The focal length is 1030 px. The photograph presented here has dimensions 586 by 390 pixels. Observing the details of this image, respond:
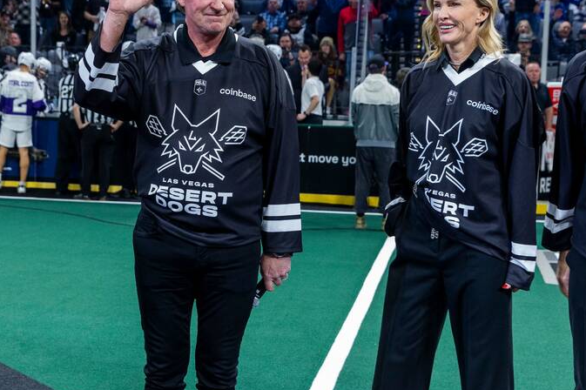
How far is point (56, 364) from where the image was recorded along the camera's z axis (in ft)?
21.3

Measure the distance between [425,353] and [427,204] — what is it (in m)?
0.64

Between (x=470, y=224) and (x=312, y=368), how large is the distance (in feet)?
8.87

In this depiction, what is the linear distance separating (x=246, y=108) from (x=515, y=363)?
11.6 feet

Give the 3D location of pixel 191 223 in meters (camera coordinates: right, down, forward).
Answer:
(-0.39, 0.11, 4.01)

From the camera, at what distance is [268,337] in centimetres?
737

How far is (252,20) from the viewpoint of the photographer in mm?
20700

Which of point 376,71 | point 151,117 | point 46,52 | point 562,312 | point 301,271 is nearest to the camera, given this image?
point 151,117

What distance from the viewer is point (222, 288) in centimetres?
407

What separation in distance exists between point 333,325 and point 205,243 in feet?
13.1

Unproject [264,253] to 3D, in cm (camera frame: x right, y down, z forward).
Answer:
(-12, 24, 425)

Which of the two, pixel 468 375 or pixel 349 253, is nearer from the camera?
pixel 468 375

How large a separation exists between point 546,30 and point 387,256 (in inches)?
241

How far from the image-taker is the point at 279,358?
6822 mm

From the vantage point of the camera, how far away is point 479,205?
163 inches

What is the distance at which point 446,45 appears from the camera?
425 cm

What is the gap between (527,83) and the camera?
13.6 ft

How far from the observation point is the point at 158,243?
404cm

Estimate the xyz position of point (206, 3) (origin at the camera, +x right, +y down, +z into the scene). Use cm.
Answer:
(-32, -72, 391)

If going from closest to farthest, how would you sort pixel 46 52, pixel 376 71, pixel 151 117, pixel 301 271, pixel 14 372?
pixel 151 117 < pixel 14 372 < pixel 301 271 < pixel 376 71 < pixel 46 52

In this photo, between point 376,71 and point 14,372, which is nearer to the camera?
point 14,372

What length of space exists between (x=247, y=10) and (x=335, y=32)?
3982 millimetres

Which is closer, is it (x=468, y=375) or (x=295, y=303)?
(x=468, y=375)
